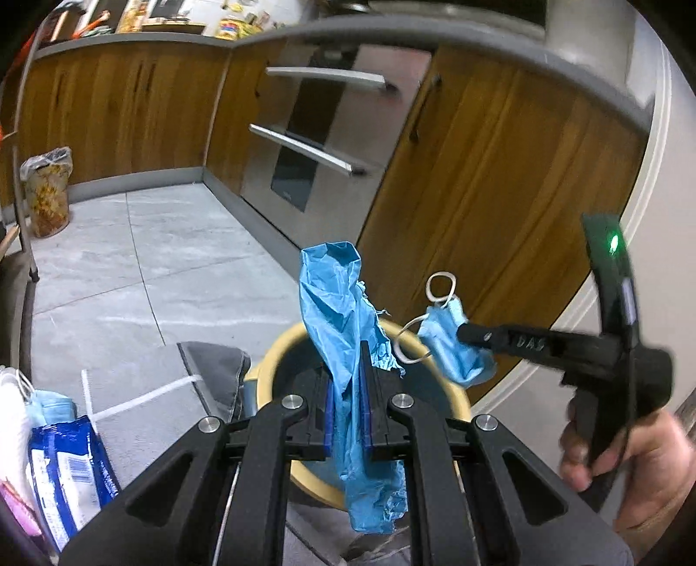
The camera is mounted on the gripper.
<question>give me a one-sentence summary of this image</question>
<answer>A gripper holds a crumpled blue wrapper over a round yellow-rimmed container in a kitchen, while a hand on the right holds a second black gripper with a blue face mask.</answer>
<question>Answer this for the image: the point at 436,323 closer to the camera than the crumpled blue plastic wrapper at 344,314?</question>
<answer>no</answer>
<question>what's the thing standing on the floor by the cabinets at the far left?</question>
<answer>It's a small see-through bin with a plastic bag liner.</answer>
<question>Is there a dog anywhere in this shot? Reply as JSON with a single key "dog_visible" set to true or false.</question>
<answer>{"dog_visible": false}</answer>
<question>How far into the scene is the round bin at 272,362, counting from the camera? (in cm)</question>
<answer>26.1 cm</answer>
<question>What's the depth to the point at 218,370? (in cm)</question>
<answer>31.2 cm</answer>
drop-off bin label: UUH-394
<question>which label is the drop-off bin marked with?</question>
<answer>UUH-394</answer>
